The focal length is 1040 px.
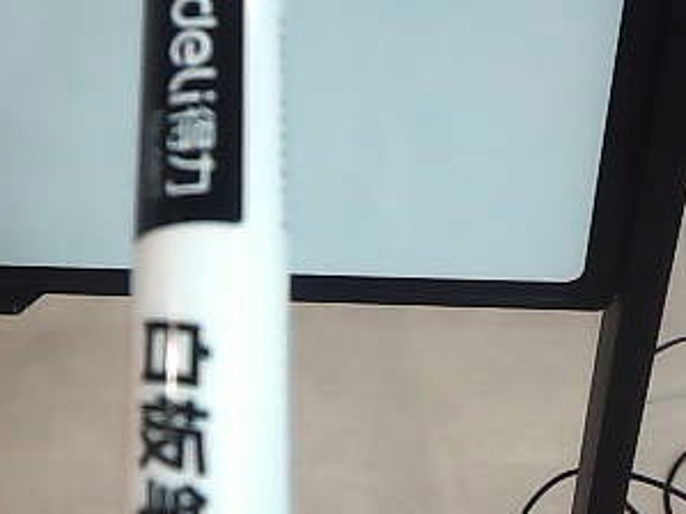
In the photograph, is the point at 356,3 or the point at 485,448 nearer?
the point at 356,3

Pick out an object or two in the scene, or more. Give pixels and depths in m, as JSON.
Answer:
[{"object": "marker pen", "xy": [203, 356], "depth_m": 0.090}]

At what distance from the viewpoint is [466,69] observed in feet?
1.509

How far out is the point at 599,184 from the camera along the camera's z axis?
48.1 cm

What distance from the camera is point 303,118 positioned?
1.567 ft

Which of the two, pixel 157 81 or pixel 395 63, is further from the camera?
pixel 395 63

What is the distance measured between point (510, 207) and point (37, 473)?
41.73 inches

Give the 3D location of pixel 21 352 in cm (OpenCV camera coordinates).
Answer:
(-50.3, 14.9, 161.8)

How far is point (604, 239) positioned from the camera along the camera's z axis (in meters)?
0.495

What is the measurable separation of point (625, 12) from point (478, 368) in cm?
114.3

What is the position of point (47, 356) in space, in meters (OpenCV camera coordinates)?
(-0.460, 0.155, 1.605)

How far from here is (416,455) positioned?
4.560 ft

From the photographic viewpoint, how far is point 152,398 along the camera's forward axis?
0.089 metres

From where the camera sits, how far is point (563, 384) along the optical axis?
150.9 cm

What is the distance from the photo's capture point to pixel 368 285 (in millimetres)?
523

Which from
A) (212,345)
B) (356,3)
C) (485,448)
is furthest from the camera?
(485,448)

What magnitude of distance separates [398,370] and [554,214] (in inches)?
42.17

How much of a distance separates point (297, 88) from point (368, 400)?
106.2 cm
